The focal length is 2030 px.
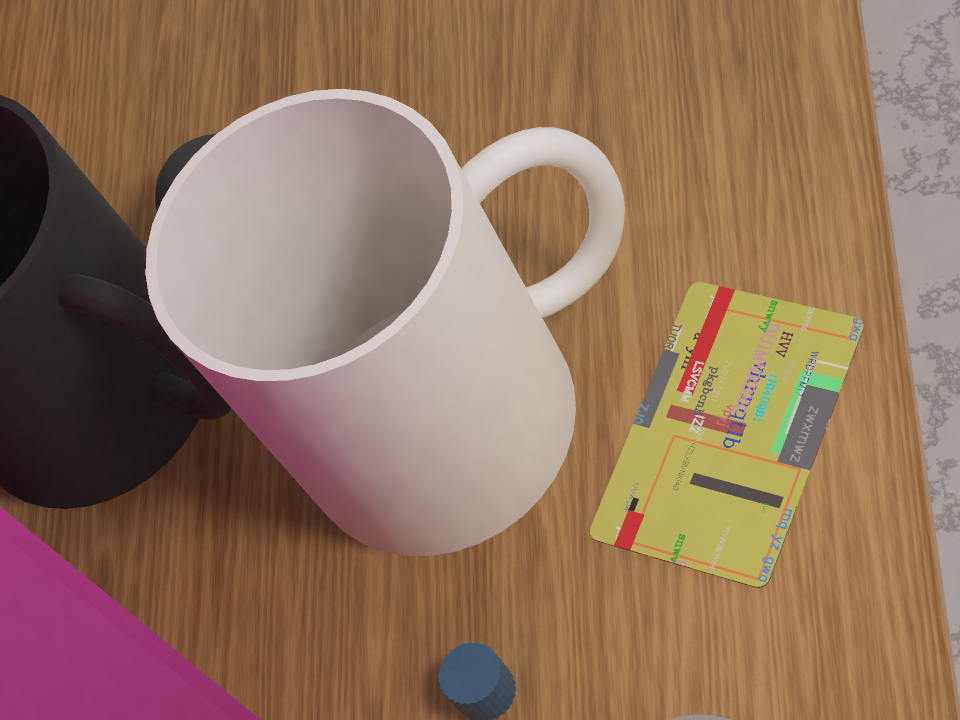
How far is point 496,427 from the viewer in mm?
545

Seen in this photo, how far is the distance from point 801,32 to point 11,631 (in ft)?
1.152

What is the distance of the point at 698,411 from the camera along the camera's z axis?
0.582 meters

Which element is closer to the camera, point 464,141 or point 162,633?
point 162,633

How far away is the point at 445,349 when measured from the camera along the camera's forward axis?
50.7 cm

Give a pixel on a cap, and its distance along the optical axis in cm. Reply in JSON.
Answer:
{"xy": [477, 681], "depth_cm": 54.7}

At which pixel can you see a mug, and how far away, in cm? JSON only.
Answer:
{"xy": [336, 268], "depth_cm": 59.5}

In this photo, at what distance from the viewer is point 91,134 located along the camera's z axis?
2.297 ft

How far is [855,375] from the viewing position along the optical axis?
57.4 cm

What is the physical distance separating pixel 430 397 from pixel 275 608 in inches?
4.35

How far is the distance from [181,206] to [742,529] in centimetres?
17.7

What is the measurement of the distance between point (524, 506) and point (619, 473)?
2.9 centimetres

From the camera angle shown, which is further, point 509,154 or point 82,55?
point 82,55

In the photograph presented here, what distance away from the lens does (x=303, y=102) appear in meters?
0.531

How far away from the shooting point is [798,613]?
1.791 ft

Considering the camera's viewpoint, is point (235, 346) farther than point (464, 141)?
No

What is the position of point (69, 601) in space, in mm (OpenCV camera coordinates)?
(-79, 46, 390)

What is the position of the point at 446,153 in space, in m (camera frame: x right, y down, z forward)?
(-0.008, -0.052, 0.509)

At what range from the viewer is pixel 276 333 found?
590mm
